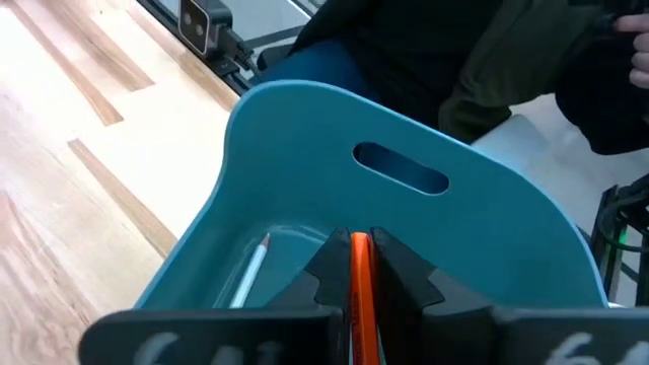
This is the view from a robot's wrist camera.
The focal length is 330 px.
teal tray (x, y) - 305,133
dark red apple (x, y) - not in this picture
